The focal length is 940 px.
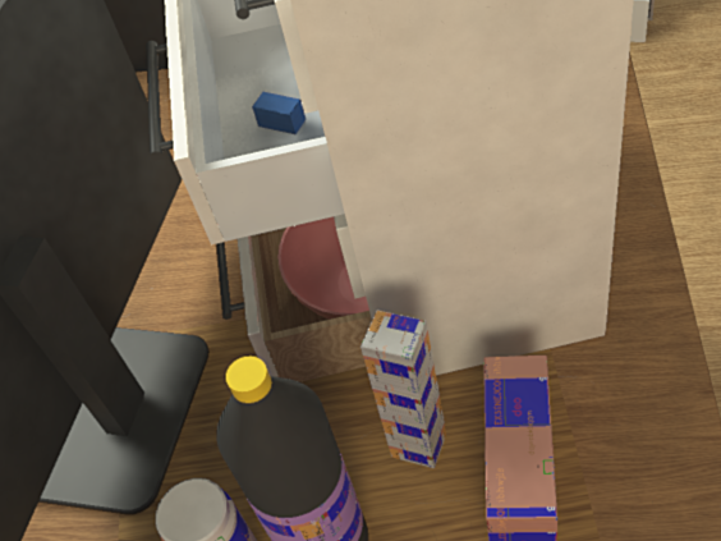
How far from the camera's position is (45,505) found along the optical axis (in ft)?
3.309

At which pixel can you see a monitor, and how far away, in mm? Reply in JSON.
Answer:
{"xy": [1, 301], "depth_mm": 846}

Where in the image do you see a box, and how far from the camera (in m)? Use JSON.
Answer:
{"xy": [405, 386], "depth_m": 0.843}

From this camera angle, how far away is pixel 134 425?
1.040 meters

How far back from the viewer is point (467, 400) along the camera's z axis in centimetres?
100.4

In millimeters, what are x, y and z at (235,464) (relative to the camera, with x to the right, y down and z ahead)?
(-96, 150, 732)

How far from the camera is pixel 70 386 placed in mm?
962

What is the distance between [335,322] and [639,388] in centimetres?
32.8

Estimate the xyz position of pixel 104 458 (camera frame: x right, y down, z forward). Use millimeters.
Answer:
(-273, 201, 1020)

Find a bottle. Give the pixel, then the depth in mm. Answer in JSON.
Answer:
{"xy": [292, 470], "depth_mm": 727}

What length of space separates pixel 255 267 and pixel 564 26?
46.6 cm

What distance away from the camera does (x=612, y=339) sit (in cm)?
102.3

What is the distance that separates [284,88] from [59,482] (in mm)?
476

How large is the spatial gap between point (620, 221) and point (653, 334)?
0.542 feet

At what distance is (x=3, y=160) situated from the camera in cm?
83.3

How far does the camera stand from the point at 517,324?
98.1 centimetres

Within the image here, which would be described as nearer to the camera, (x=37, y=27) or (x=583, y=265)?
(x=37, y=27)

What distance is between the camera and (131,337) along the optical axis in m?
1.116

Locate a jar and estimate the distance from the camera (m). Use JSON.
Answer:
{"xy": [206, 530], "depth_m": 0.809}
